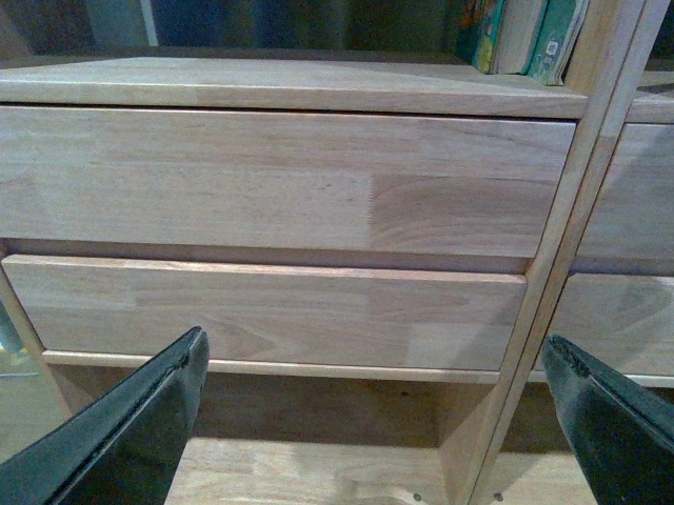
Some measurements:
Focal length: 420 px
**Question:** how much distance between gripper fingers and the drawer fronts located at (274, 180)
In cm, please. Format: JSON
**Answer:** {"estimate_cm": 29.8}

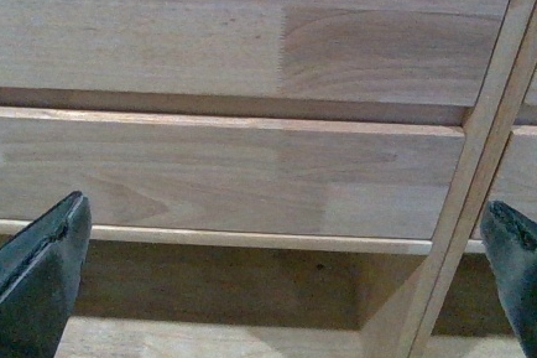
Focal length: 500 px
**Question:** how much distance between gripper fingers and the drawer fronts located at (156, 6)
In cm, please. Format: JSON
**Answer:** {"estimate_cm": 30.0}

